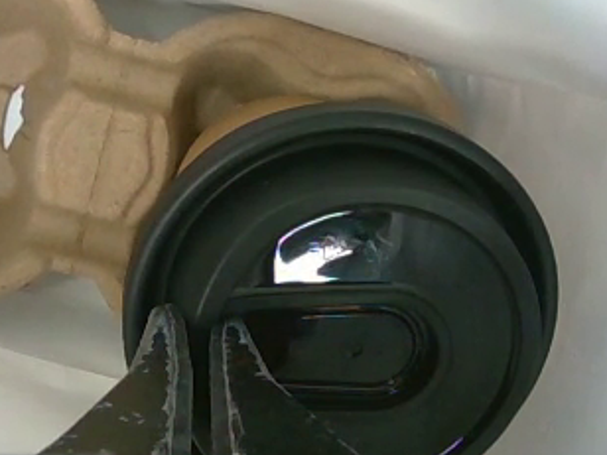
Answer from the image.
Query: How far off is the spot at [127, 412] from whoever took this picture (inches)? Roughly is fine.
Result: Its depth is about 4 in.
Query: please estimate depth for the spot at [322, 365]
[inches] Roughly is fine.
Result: That's 6 in.
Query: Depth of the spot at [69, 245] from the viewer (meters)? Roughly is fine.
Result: 0.22 m or so.
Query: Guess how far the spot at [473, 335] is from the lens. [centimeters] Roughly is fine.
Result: It's about 15 cm away.
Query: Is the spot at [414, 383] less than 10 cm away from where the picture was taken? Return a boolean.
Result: false
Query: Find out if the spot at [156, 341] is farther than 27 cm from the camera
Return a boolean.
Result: false
